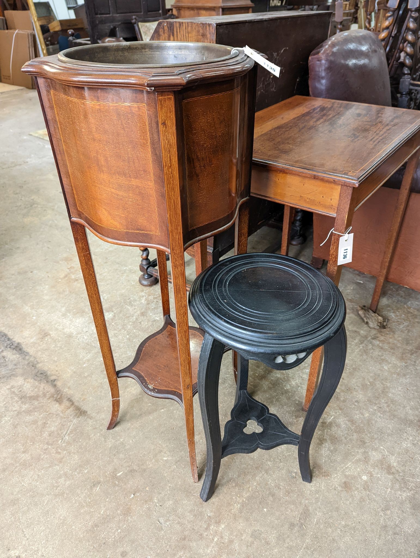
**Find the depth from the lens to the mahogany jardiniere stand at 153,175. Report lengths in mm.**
891mm.

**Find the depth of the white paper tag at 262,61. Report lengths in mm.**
1020mm.

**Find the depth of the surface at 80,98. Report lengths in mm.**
867mm.

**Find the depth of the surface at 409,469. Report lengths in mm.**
1302mm.

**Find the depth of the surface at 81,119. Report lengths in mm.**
888mm.

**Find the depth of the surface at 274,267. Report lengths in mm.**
1138mm.

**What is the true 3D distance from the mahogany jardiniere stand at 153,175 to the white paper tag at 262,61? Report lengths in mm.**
332mm.

